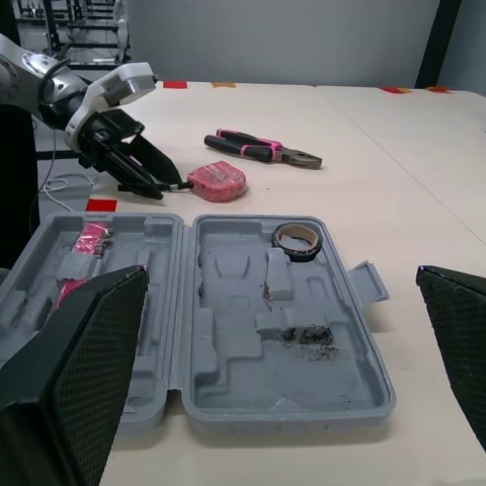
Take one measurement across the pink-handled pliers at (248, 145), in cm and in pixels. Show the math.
True size ≈ 15.3 cm
Opposite edges: (206, 136), (320, 163)
Size in pixels = √((320 - 206)² + (163 - 136)²) = 117 px
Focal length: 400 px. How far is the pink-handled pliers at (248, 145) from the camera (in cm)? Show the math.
Distance from the camera = focal length · true size / size in pixels = 400 · 15.3 / 117 = 52.3 cm
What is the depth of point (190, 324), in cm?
26.6
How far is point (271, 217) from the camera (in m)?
0.36
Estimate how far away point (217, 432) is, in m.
0.21
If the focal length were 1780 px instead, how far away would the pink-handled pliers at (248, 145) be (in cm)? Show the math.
Distance from the camera = focal length · true size / size in pixels = 1780 · 15.3 / 117 = 232.8 cm
